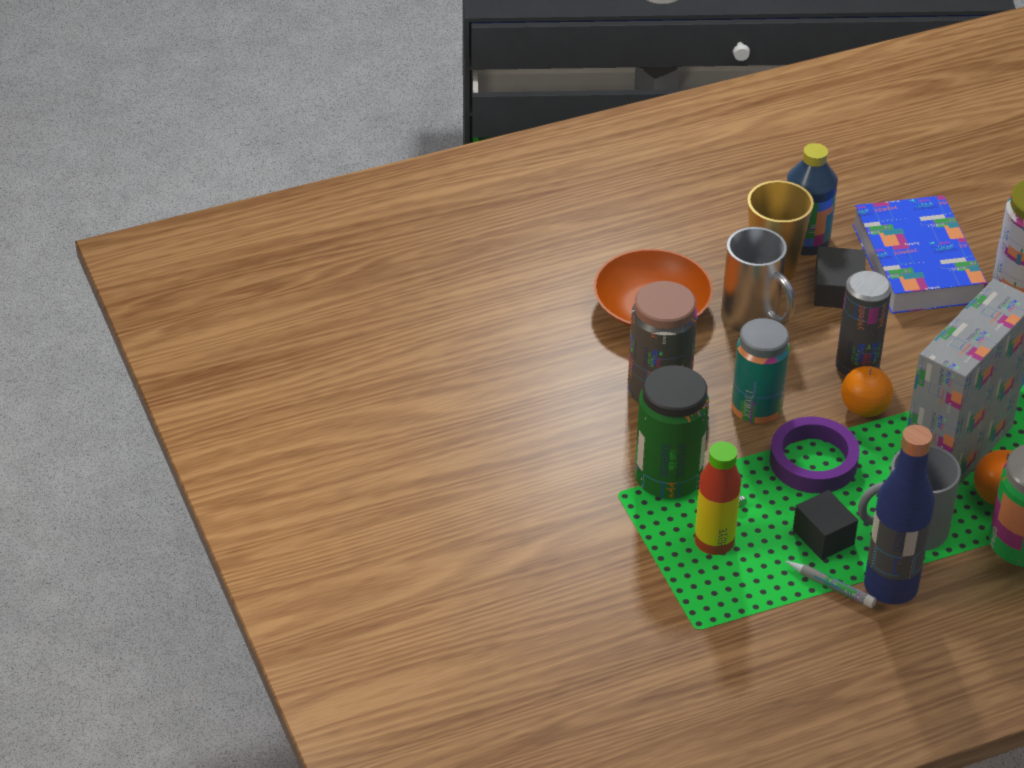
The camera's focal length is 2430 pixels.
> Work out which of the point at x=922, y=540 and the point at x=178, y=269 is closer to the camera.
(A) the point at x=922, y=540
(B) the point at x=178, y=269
A
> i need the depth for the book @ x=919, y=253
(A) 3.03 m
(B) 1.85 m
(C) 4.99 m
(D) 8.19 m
A
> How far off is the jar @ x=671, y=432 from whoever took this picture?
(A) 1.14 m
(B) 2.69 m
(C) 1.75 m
B
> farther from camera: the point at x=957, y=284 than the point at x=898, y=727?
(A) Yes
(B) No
A
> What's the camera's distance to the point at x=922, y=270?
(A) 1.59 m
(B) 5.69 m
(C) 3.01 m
C
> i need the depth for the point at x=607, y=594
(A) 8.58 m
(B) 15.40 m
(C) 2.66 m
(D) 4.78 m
C
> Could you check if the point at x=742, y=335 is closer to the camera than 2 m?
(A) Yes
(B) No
B
